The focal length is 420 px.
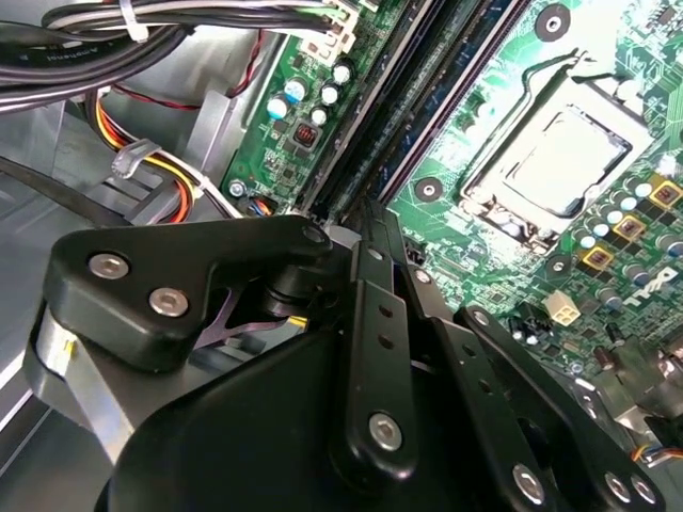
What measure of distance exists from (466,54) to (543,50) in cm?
3.0

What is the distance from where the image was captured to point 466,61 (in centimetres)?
15.1

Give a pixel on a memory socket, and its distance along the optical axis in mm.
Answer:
[368,118], 161 mm

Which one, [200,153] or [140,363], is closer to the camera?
[140,363]

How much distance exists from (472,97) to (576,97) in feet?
0.125

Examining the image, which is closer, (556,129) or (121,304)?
(121,304)

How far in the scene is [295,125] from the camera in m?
0.168

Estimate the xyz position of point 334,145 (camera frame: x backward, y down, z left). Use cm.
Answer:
(-16.4, -4.2, 0.2)

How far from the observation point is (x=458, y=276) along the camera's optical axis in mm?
209

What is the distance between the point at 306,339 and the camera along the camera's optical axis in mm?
86

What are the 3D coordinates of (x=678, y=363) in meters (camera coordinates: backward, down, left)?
(-0.217, 0.057, -0.176)

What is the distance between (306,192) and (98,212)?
0.275 ft

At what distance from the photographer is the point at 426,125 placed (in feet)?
0.526

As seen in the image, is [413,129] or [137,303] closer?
[137,303]

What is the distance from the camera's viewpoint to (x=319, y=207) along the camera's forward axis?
188 millimetres

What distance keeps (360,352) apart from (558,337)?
0.618 ft

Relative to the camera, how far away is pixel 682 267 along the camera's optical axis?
0.647ft

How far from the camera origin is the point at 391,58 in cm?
14.6
